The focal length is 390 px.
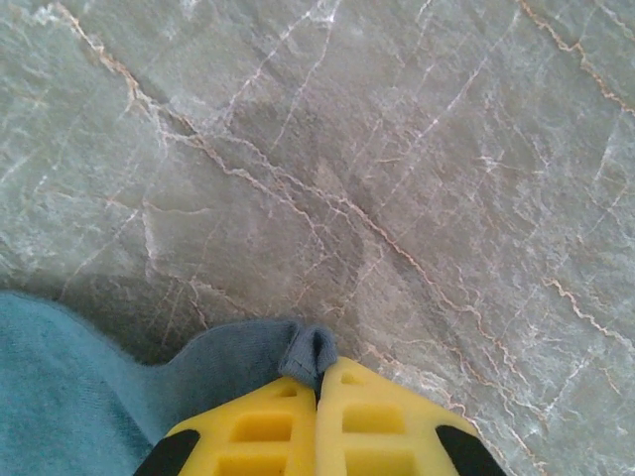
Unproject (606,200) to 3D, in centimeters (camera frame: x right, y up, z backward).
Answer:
(7.5, 1.0, -9.9)

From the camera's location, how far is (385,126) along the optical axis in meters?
0.086

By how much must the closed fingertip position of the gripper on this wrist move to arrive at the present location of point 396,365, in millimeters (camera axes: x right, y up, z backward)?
(20, 3, -5)

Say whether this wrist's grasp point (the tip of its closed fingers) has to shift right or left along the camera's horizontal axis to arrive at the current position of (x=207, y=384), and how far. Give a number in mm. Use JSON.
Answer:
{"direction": "left", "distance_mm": 25}

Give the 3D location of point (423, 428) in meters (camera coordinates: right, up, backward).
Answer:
(0.018, -0.031, -0.063)

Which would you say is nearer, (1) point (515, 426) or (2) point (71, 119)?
(2) point (71, 119)

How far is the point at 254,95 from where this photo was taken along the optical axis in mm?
81

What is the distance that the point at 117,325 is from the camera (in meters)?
0.086

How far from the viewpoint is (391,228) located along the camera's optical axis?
9.1 centimetres

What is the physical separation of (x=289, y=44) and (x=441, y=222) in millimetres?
52

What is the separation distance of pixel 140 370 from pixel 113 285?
20 mm

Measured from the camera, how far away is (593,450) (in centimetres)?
11.5

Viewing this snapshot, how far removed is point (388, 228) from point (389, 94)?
3.0 cm

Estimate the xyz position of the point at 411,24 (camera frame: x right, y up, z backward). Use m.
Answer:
(0.021, 0.046, -0.083)

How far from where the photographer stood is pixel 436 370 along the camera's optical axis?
0.330 feet

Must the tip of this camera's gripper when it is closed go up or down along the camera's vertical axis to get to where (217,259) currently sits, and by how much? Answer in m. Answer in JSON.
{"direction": "up", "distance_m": 0.030}

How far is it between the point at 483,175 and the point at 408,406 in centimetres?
5.5

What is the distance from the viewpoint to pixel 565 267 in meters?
0.101

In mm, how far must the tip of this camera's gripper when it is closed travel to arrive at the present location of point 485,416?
50

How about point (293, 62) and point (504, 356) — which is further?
point (504, 356)

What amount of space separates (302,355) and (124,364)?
39 millimetres

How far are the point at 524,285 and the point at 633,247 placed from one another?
32mm

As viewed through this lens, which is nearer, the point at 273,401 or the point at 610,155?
the point at 273,401

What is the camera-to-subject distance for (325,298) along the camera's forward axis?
92mm

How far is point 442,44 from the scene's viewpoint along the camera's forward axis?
0.277 ft
